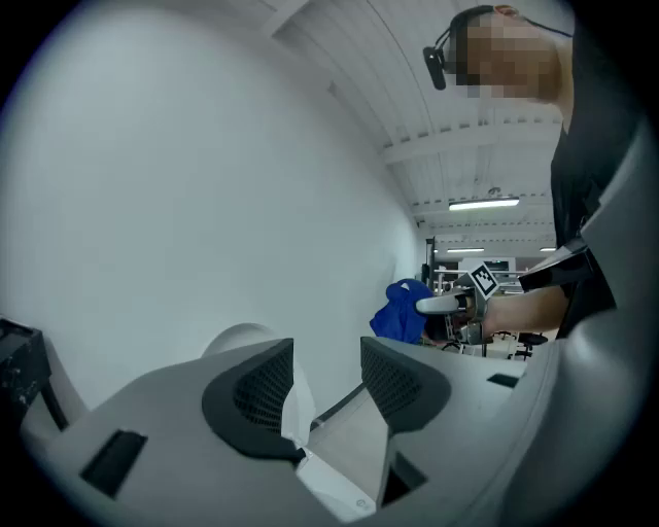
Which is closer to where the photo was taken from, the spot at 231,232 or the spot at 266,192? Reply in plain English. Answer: Closer: the spot at 231,232
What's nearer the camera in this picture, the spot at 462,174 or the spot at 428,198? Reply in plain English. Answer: The spot at 462,174, by the look of it.
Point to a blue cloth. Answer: 402,312
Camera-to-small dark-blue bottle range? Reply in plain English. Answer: I can't tell, because I don't see any small dark-blue bottle.
